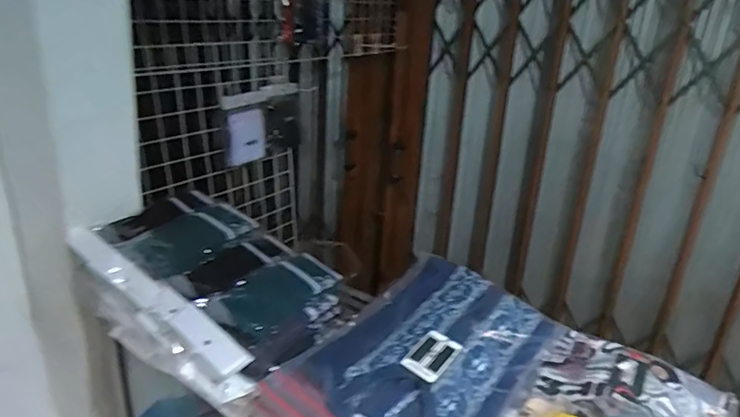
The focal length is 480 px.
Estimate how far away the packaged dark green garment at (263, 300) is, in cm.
79.1
